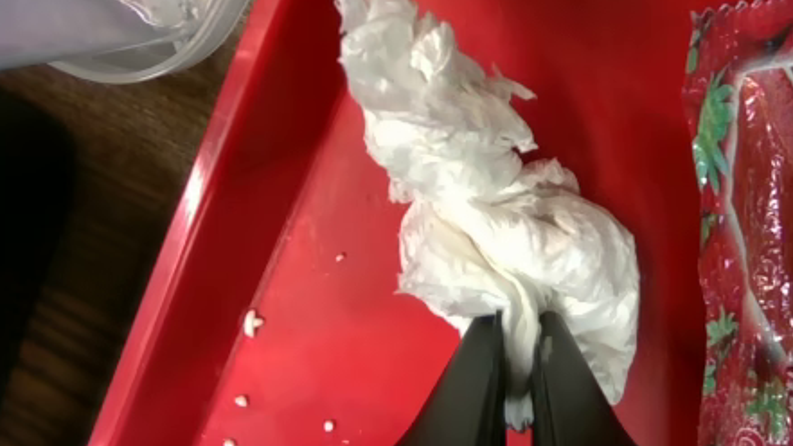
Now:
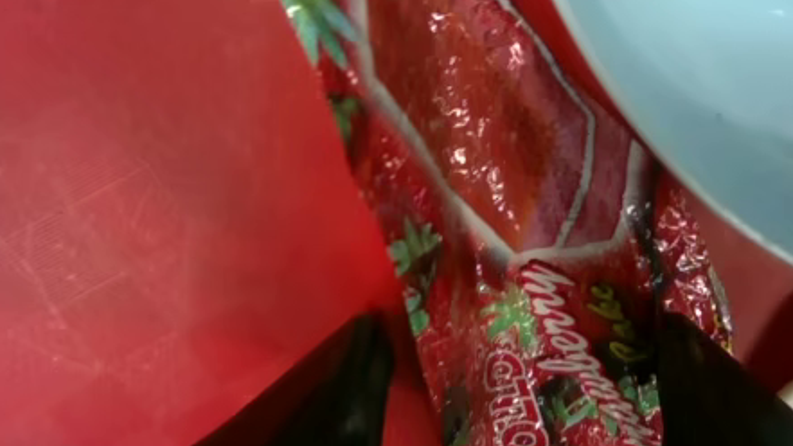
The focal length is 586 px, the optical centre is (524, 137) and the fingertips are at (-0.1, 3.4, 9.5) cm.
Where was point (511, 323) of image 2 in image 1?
[766, 409]
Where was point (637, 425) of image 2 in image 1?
out of view
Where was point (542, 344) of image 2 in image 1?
[787, 436]
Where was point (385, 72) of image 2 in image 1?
[736, 196]
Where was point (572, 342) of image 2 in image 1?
out of view
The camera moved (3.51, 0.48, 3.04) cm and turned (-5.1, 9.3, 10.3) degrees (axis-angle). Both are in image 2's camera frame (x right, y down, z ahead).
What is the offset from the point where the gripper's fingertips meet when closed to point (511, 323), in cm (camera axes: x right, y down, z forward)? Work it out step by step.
Same point in image 1: (766, 409)
Lens distortion: small
Without the rotation = (766, 409) rotated by (5.1, -9.3, -10.3) degrees = (691, 300)
Shift in x = 691 - 511 = 180 px
Pixels from centre = 691 - 524 = 167 px
Depth = (focal length · move right - pixels from centre · move ahead) / shift = (586 · 3.51 - 167 · 3.04) / 180 = (2056.86 - 507.68) / 180 = 1549.18 / 180 = 8.6 cm
Right of the camera = (x - centre x) · depth / focal length = (511 - 524) · 8.6 / 586 = -0.2 cm
Down from the camera = (y - centre y) · depth / focal length = (323 - 137) · 8.6 / 586 = 2.7 cm
From the fingertips = (right, down, depth) - fingertips = (-0.2, 2.7, 8.6) - (-0.1, 3.4, 9.5) = (-0.1, -0.7, -0.9) cm
Between the fingers? yes
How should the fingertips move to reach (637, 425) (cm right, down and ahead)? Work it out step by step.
Same point in image 1: out of view, so can't triangulate
Depth ≈ 10.1 cm
Right of the camera = (x - centre x) · depth / focal length = (637 - 524) · 10.1 / 586 = 1.9 cm
Down from the camera = (y - centre y) · depth / focal length = (425 - 137) · 10.1 / 586 = 5.0 cm
From the fingertips = (right, down, depth) - fingertips = (1.9, 5.0, 10.1) - (-0.1, 3.4, 9.5) = (2.0, 1.6, 0.6) cm
Between the fingers? maybe
